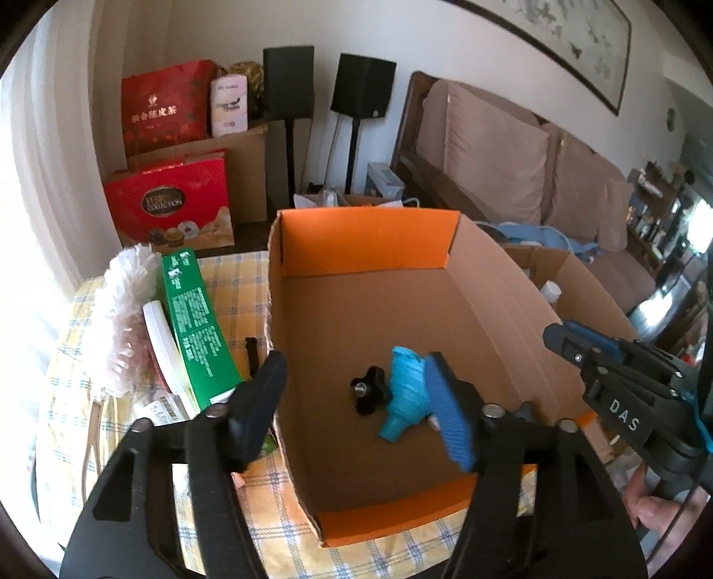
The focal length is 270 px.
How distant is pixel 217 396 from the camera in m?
0.17

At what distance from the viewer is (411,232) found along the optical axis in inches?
13.26

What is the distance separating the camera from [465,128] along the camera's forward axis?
0.76 m

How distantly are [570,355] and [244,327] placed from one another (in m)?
0.29

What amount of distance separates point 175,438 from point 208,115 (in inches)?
28.25

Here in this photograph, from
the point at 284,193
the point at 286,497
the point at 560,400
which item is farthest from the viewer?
the point at 284,193

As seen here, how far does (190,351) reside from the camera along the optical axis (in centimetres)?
18.7

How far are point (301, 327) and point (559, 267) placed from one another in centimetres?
48.7

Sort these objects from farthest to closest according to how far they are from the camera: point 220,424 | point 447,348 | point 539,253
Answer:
point 539,253 > point 447,348 > point 220,424

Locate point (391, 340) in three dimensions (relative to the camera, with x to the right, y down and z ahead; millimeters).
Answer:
(39, 56, 288)

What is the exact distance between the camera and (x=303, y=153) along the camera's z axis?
2.875 feet

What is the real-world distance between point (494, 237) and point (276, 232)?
1.558ft

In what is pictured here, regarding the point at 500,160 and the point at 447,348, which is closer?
the point at 447,348

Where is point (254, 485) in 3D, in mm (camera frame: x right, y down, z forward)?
(-78, 156, 165)

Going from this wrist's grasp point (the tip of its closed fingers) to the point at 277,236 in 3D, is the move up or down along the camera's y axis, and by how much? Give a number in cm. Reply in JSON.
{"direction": "up", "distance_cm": 8.7}

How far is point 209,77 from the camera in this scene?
0.43 metres

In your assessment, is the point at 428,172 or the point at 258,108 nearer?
the point at 258,108

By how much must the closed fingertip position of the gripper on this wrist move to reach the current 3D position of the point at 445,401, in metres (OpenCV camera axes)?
(0.032, 0.004, -0.045)

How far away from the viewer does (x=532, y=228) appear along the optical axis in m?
0.74

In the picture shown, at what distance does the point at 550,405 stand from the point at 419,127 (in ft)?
3.34

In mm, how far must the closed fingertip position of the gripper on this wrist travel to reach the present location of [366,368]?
137

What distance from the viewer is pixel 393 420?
0.673 feet

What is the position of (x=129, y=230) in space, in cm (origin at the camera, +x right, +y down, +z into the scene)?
(-54.2, -13.6, 49.3)

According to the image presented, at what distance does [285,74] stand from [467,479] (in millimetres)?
840

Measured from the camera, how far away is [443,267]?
38.6 cm

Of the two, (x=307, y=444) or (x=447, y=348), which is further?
(x=447, y=348)

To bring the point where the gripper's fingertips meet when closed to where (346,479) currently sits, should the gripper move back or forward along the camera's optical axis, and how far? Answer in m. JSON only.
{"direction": "forward", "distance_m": 0.049}
